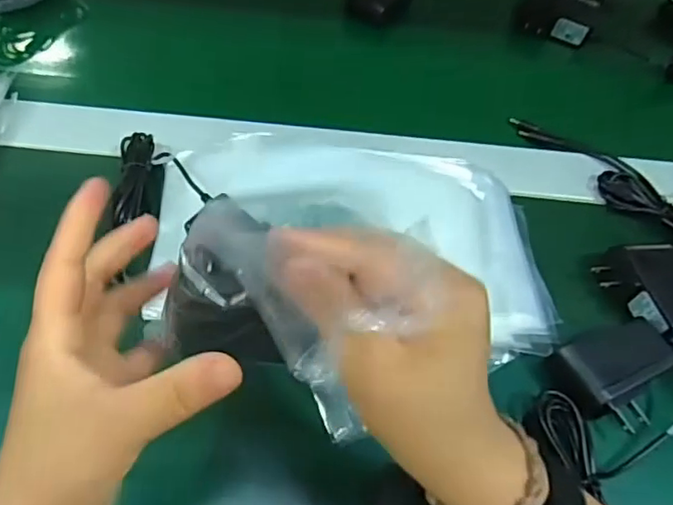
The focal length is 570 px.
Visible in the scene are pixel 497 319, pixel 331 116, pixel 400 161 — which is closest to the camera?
pixel 497 319

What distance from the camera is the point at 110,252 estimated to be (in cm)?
26.6

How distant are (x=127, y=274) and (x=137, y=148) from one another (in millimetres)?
184

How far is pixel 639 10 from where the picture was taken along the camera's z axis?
64.7 cm

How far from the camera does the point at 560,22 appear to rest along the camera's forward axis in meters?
0.597

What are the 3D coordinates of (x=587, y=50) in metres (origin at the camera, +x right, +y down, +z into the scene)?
(0.256, -0.212, 0.624)

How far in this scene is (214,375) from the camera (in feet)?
0.689

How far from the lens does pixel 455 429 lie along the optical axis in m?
0.218

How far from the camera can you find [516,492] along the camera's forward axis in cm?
23.6

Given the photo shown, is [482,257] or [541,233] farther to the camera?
[541,233]

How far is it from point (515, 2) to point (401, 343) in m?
0.529

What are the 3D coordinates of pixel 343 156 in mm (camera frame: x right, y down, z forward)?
(2, -74, 440)

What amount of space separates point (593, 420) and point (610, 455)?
2.3 cm

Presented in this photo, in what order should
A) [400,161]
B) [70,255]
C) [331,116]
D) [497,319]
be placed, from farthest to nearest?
[331,116] > [400,161] > [497,319] > [70,255]

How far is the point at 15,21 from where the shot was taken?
1.767 ft

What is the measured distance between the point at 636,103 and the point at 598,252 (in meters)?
0.236

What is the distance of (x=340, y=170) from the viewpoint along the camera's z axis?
1.416ft

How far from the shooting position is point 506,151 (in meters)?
0.491

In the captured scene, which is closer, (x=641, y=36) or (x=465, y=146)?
(x=465, y=146)

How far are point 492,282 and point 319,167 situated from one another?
147mm

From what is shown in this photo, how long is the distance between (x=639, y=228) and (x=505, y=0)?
0.299 metres

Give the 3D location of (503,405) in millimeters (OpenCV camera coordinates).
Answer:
(106, 99, 394)

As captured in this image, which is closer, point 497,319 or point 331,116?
point 497,319
